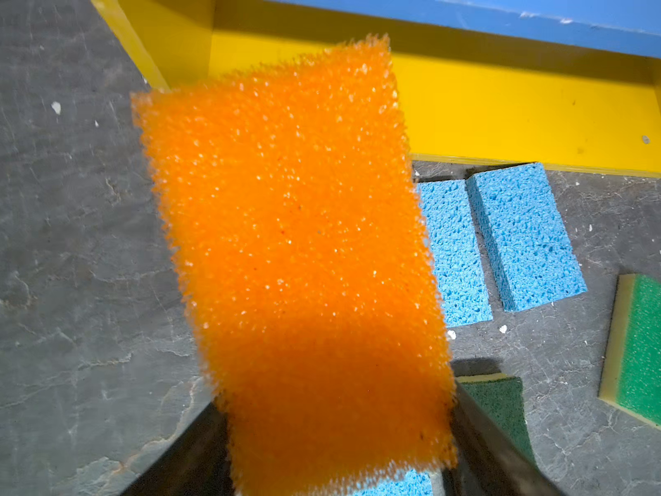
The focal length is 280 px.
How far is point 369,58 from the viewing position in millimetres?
72

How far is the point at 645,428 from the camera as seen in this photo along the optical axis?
0.800 ft

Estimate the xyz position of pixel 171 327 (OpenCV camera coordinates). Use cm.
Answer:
(-12.1, 5.6, 22.0)

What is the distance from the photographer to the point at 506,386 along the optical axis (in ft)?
0.705

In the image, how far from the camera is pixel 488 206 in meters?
0.246

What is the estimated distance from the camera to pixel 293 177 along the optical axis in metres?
0.073

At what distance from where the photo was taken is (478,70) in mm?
273

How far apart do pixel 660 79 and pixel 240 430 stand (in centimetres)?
50.6

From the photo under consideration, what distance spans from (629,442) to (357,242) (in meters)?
0.345

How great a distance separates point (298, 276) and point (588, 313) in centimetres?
31.7

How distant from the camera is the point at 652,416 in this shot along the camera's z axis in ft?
0.740

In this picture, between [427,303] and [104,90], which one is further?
[104,90]

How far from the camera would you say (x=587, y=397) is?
0.243m

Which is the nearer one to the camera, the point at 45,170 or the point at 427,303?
the point at 427,303

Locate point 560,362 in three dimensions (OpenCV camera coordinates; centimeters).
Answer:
(20.8, 9.6, 24.6)

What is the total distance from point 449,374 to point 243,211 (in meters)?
0.071

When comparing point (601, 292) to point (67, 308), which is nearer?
point (67, 308)

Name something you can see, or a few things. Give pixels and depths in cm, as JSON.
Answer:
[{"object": "orange-topped sponge", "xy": [297, 257], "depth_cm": 7.5}]
